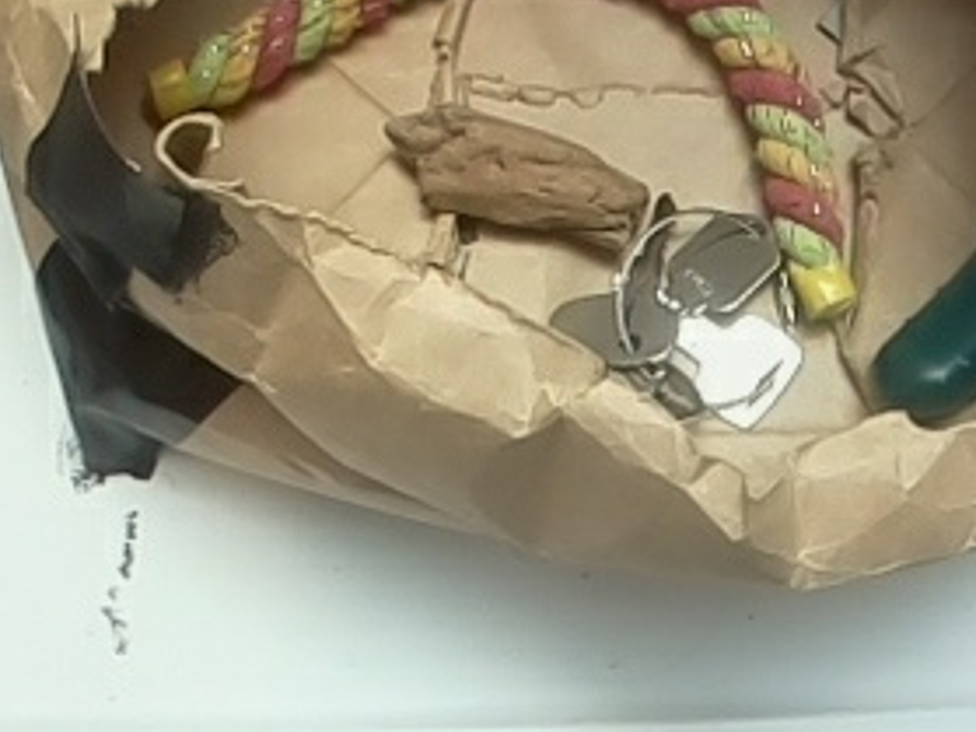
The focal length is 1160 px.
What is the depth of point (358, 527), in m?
0.293
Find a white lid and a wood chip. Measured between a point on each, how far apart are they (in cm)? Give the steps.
White lid: pixel (603, 670), depth: about 28.9 cm
Wood chip: pixel (519, 176), depth: about 28.3 cm
Offset across the image: about 12.4 cm
Depth offset = 28.9 - 28.3 = 0.6 cm
Straight-line distance = sqrt(offset across the image^2 + depth offset^2) = sqrt(12.4^2 + 0.6^2) = 12.4 cm
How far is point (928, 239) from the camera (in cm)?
28.4
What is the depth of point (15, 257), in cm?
30.3
